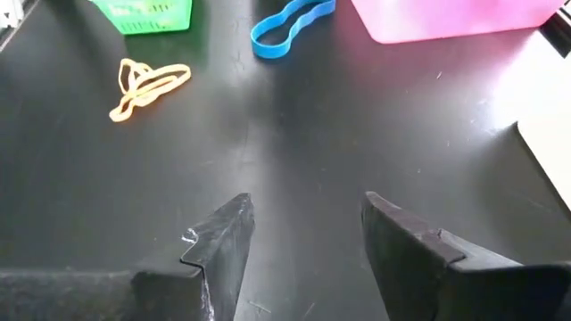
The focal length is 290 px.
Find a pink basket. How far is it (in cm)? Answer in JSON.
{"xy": [399, 20], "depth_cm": 33.1}
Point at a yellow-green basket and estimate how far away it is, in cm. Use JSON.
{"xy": [137, 16], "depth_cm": 35.8}
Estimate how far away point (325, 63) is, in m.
0.34
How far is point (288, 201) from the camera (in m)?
0.25
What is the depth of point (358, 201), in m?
0.25
